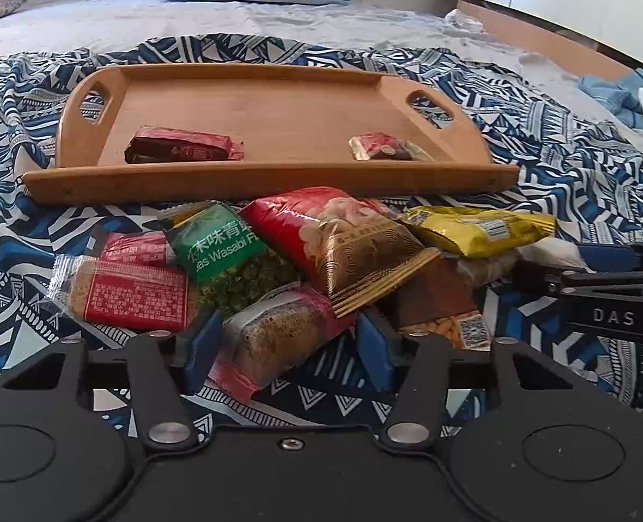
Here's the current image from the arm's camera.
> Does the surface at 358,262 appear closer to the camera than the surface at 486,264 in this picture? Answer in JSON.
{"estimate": true}
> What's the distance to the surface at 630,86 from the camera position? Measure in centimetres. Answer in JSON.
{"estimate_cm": 73.2}
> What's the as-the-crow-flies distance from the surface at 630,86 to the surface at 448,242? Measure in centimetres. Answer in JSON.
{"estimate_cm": 98.2}
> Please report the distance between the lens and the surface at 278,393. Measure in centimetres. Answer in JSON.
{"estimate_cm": 15.4}
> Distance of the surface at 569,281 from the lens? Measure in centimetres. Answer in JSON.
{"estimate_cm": 17.3}
